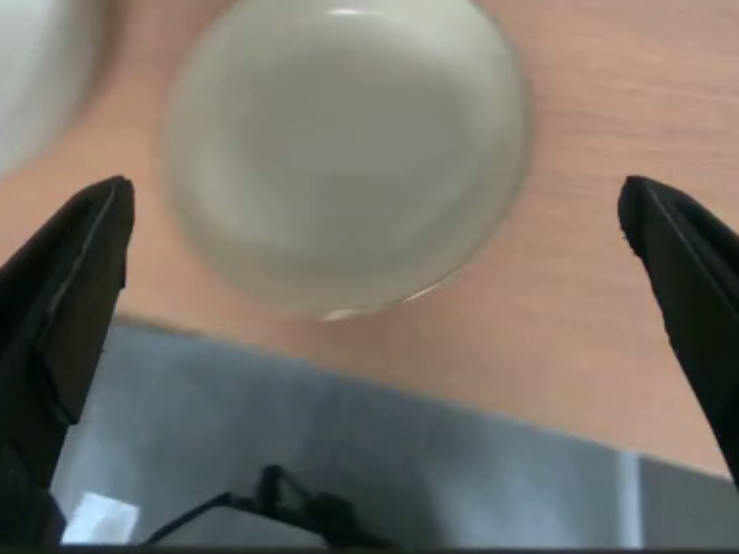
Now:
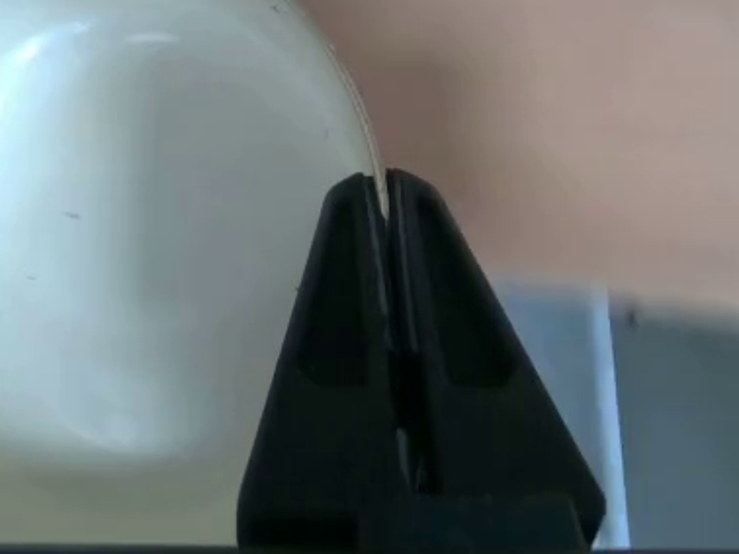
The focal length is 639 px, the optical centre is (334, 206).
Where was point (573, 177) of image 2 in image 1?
[643, 360]
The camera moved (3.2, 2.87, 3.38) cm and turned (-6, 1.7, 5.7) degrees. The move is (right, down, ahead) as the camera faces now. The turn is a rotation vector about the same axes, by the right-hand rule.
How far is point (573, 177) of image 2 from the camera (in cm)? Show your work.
In image 1: (643, 360)
Lens distortion: small
Corrected for the turn = (643, 360) rotated by (6, -1.7, -5.7) degrees = (625, 260)
Shift in y = 260 − 177 = 83 px
Pixels from centre = 260 − 206 = 54 px
Depth = (focal length × move down − pixels from centre × move ahead) ÷ shift = (639 × 2.87 − 54 × 3.38) ÷ 83 = (1833.93 − 182.52) ÷ 83 = 1651.41 ÷ 83 = 19.9 cm
